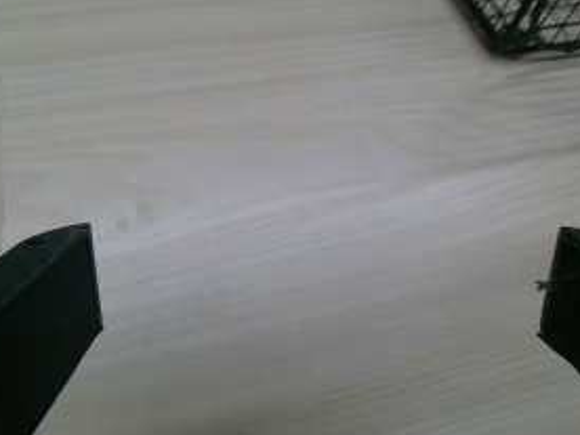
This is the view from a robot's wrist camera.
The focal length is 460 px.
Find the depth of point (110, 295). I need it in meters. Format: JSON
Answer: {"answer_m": 0.147}
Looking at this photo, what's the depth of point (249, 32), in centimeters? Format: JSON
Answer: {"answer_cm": 21.2}
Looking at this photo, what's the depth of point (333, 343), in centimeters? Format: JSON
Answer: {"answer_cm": 14.5}
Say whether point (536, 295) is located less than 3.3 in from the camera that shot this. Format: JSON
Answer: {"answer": false}
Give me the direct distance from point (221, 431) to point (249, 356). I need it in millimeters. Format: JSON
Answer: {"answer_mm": 23}
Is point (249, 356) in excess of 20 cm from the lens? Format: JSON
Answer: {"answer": false}
